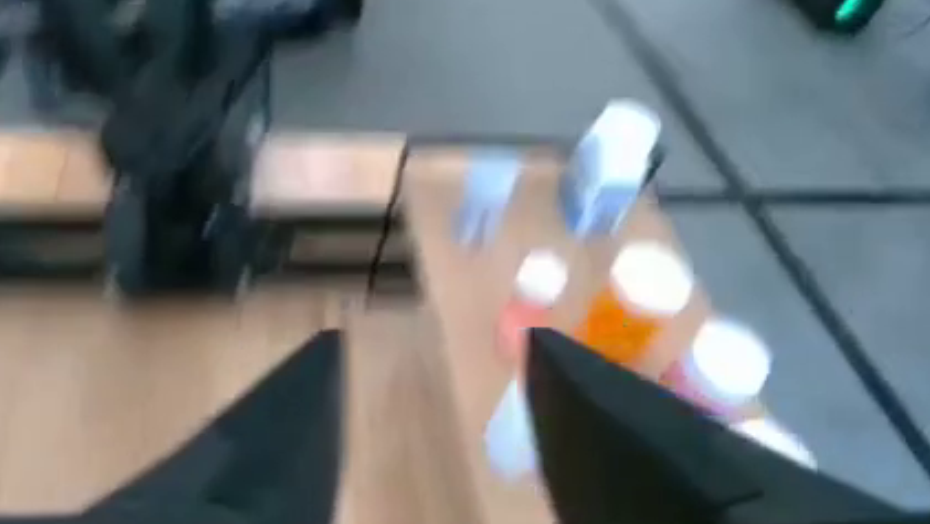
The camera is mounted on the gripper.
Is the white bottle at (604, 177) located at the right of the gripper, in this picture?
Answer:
Yes
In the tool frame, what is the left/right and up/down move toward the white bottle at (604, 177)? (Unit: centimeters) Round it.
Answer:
Right by 14 centimeters, then down by 7 centimeters
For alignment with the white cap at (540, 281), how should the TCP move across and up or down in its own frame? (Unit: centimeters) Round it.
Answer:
Right by 8 centimeters, then down by 10 centimeters
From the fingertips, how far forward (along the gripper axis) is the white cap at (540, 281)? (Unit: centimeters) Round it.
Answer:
~26 centimeters
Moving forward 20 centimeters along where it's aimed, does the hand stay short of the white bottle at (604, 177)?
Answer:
Yes
